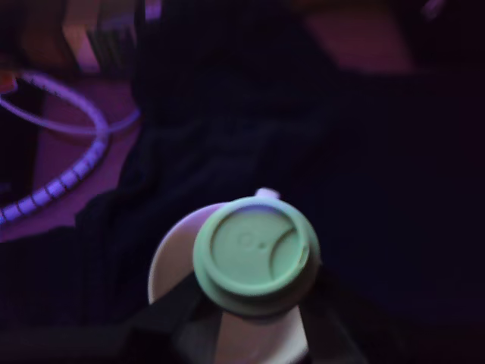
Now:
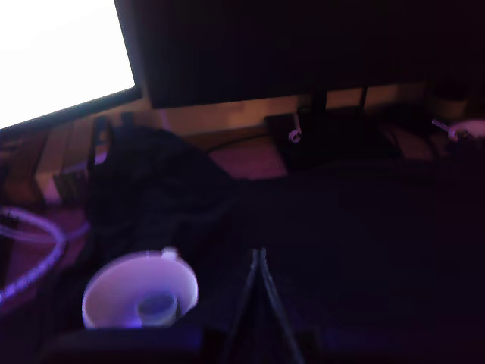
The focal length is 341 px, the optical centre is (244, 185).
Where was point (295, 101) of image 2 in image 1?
out of view
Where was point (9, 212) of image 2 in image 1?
[32, 78]
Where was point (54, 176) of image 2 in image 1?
[89, 32]
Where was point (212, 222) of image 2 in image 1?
[311, 138]
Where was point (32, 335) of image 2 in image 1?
[73, 279]
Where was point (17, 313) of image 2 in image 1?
[51, 240]
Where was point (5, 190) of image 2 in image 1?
[24, 46]
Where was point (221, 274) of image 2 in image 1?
[318, 217]
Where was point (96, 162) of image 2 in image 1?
[148, 17]
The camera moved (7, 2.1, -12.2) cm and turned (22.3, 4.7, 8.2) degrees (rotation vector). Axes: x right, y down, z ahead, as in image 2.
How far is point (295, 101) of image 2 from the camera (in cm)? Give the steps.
Match in image 1: out of view, so can't triangulate
Estimated depth ≈ 64.8 cm
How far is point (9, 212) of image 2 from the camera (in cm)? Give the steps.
Match in image 1: (32, 78)
Lens distortion: small
With the camera's turn undone = (32, 78) rotated by (-22.3, -4.7, -8.2) degrees = (-6, 246)
Parallax in y = 246 - 212 = 34 px
Pixels from centre = 246 - 185 = 61 px
Depth = (focal length × move down - pixels from centre × move ahead) / parallax = (341 × 2.1 - 61 × (-12.2)) / 34 = (716.1 - (-744.2)) / 34 = 1460.3 / 34 = 42.9 cm
